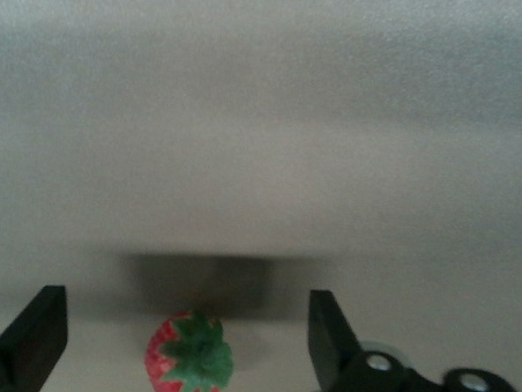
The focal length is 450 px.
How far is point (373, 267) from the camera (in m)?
0.16
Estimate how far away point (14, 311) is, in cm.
18.3
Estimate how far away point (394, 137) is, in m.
0.15
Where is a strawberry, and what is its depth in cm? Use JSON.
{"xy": [188, 361], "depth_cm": 15.7}
